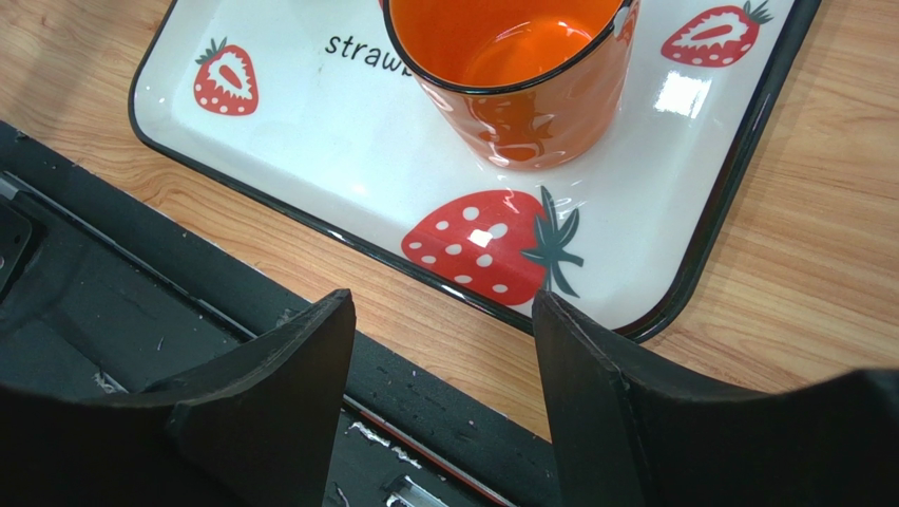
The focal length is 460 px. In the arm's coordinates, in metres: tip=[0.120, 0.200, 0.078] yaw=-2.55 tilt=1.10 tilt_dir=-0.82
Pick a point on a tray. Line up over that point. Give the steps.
Tray: pixel (313, 126)
Going straight down, the gripper lands at: (482, 314)
Gap right in the image ≈ -0.101 m
Gap up in the image ≈ 0.113 m
Image right, in the arm's axes = (cos(yaw), sin(yaw)) = (cos(-2.55), sin(-2.55)) = (-0.830, -0.558)
Image up, in the arm's axes = (-sin(yaw), cos(yaw)) = (0.558, -0.830)
Move = gap right · image right + gap up · image up = -0.101 · (-0.830, -0.558) + 0.113 · (0.558, -0.830) = (0.147, -0.037) m
Goal = tip + move = (0.120, 0.200) + (0.147, -0.037) = (0.267, 0.163) m
Distance to move = √(0.147² + (-0.037)²) = 0.152 m
Lined up before moving (within 0.02 m)? 0.152 ≥ 0.02, so no
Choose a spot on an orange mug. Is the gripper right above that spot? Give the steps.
Orange mug: pixel (516, 62)
Going straight down, the gripper lands at: (482, 314)
Gap right in the image ≈ 0.019 m
Gap up in the image ≈ 0.125 m
Image right, in the arm's axes = (cos(yaw), sin(yaw)) = (cos(-2.55), sin(-2.55)) = (-0.830, -0.558)
Image up, in the arm's axes = (-sin(yaw), cos(yaw)) = (0.558, -0.830)
Move = gap right · image right + gap up · image up = 0.019 · (-0.830, -0.558) + 0.125 · (0.558, -0.830) = (0.054, -0.114) m
Goal = tip + move = (0.120, 0.200) + (0.054, -0.114) = (0.174, 0.086) m
Distance to move = √(0.054² + (-0.114)²) = 0.126 m
Lined up (within 0.02 m)? 0.126 ≥ 0.02, so no
